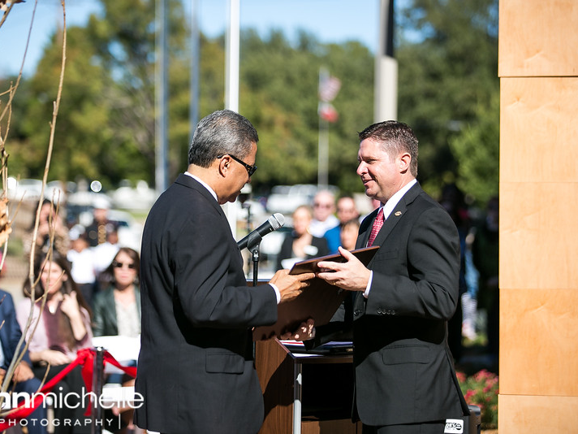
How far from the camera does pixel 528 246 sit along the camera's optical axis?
386cm

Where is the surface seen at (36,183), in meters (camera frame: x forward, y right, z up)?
(49.04, -17.55, 2.34)

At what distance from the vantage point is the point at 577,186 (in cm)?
382

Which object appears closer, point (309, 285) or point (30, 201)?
point (309, 285)

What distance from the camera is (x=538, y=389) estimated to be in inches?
153

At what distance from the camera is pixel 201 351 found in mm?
3127

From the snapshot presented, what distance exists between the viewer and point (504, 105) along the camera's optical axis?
3879mm

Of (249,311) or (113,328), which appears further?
(113,328)

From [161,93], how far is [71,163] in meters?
20.6

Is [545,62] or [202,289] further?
[545,62]

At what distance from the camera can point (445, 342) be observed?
3370 millimetres

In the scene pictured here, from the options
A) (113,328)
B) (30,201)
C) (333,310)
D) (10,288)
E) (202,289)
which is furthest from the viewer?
(30,201)

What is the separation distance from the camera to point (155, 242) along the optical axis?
3.17 m

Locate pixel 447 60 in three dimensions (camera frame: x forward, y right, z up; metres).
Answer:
(52.82, 11.79, 11.61)

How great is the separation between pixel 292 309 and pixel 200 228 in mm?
729

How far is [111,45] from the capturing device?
40.8 meters

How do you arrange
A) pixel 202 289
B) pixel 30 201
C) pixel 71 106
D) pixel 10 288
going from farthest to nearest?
pixel 71 106 > pixel 30 201 > pixel 10 288 > pixel 202 289

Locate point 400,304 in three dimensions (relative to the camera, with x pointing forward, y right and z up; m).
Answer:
(3.10, 0.49, -0.38)

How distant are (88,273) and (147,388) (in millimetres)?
6852

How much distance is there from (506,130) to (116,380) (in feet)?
14.0

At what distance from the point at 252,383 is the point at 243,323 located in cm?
38

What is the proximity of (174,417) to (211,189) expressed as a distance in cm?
104

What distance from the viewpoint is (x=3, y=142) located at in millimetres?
2845
